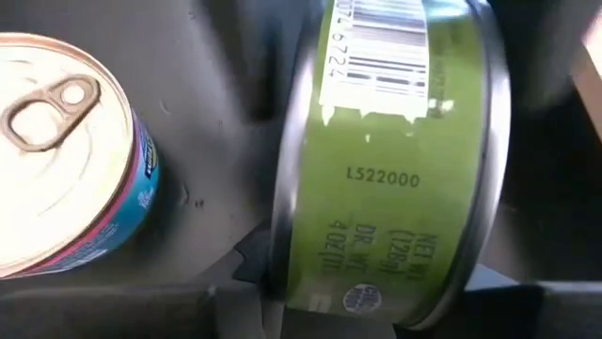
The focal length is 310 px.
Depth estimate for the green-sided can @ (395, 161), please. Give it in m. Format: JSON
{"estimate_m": 0.050}
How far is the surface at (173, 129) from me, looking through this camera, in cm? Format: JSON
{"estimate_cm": 14.9}
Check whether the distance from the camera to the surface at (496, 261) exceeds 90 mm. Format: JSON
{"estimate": true}
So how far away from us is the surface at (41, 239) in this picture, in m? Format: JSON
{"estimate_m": 0.087}
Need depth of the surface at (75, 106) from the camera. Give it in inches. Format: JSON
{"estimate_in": 4.0}
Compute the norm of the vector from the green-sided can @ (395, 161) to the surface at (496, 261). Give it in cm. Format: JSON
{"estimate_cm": 13.9}
